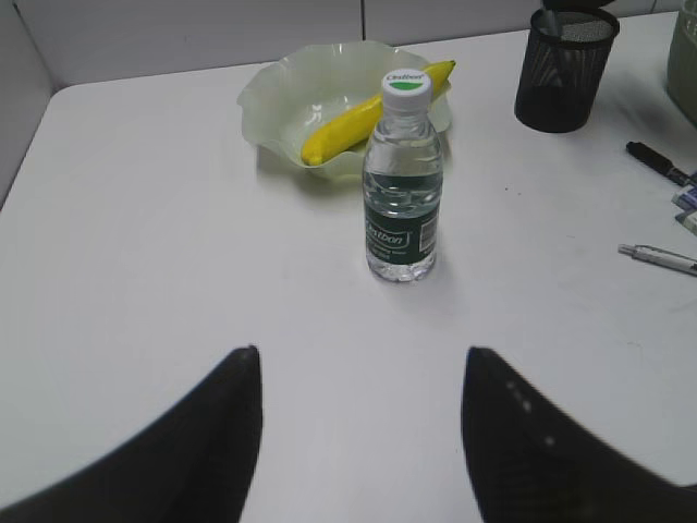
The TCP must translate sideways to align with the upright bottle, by 3 cm to the right.
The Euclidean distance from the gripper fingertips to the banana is 45 cm.
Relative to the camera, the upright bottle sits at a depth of 36 cm.
